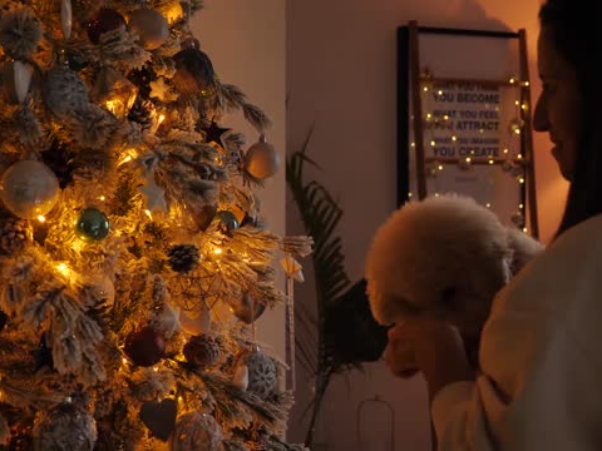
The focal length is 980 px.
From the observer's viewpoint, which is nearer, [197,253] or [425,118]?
[197,253]

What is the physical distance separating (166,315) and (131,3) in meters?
0.50

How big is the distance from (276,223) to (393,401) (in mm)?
1309

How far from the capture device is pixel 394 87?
12.3 feet

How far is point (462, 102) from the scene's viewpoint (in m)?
3.82

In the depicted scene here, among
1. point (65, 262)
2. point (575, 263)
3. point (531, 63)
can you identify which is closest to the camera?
point (575, 263)

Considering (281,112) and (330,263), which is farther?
(330,263)

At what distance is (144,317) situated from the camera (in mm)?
1506

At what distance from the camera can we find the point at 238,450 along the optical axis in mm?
1558

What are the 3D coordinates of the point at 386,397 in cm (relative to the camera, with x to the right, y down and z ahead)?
(32, 65, 372)

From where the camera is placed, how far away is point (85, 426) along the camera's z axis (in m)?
1.37

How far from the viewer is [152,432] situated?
4.80 ft

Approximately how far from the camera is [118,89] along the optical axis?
4.98 feet

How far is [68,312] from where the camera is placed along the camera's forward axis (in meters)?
1.32

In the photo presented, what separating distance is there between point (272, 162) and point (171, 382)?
45 cm

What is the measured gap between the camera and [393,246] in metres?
1.09

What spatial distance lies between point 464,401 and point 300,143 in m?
2.83

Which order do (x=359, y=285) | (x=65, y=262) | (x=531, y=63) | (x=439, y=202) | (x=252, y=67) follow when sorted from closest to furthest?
(x=439, y=202), (x=65, y=262), (x=252, y=67), (x=359, y=285), (x=531, y=63)

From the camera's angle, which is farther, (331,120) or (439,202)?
(331,120)

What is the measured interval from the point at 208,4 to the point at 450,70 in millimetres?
1534

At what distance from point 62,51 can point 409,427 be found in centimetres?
263

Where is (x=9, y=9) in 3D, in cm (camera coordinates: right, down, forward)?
(-42, -31, 140)

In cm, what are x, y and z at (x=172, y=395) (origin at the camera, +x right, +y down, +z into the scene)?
(-21, 28, 160)
